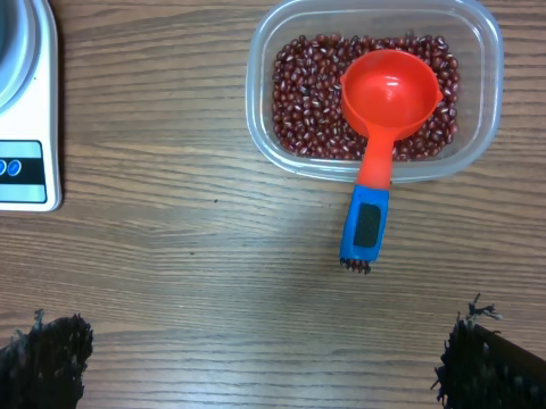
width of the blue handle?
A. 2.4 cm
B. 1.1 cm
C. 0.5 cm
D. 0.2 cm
A
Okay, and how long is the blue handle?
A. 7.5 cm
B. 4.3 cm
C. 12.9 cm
B
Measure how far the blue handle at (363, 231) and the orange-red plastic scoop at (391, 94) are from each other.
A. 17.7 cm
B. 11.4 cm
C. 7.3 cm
B
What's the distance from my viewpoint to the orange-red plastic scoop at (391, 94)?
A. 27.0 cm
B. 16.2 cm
A
